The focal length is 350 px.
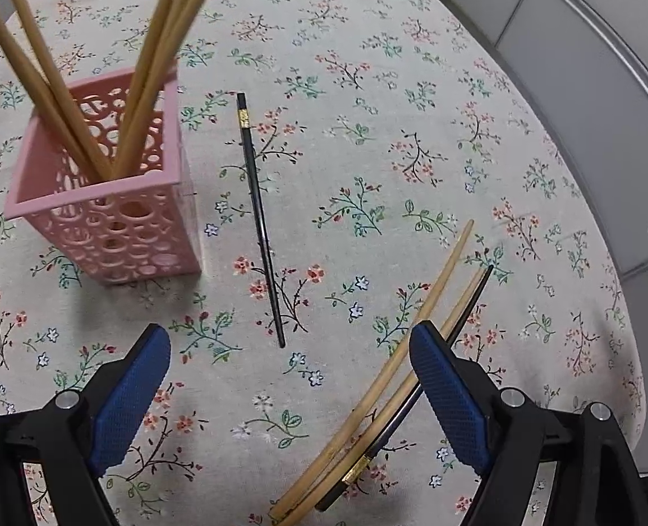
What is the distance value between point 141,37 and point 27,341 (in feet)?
0.99

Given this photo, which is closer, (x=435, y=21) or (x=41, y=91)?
(x=41, y=91)

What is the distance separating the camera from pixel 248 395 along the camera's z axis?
17.7 centimetres

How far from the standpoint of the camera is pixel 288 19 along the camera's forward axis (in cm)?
30.2

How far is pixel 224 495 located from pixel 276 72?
1.046ft

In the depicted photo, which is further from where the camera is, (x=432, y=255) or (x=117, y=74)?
(x=432, y=255)

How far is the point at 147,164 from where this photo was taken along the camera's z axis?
7.14 inches

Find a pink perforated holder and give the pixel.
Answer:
(111, 198)

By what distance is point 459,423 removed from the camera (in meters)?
0.08

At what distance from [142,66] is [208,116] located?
0.12 m

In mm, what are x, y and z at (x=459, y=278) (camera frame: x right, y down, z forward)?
(94, 12, 226)

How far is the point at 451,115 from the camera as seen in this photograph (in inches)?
11.26

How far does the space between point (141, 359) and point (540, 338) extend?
0.26m

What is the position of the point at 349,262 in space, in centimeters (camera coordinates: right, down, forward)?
(1.6, 0.0, 21.7)

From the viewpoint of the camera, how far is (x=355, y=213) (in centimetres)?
23.0

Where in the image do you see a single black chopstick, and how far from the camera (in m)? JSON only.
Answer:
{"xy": [260, 219], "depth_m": 0.214}

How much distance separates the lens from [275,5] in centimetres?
30.8

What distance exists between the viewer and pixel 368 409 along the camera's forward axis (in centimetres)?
18.5

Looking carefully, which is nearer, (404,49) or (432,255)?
(432,255)
